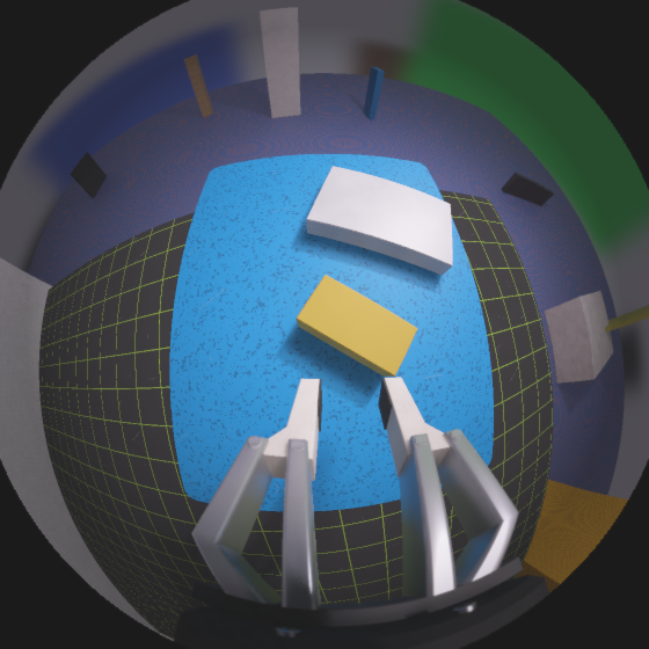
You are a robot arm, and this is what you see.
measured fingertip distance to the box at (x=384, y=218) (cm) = 16.5
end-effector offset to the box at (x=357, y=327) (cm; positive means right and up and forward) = [0.9, 1.1, 6.0]
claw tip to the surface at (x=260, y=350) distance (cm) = 10.0
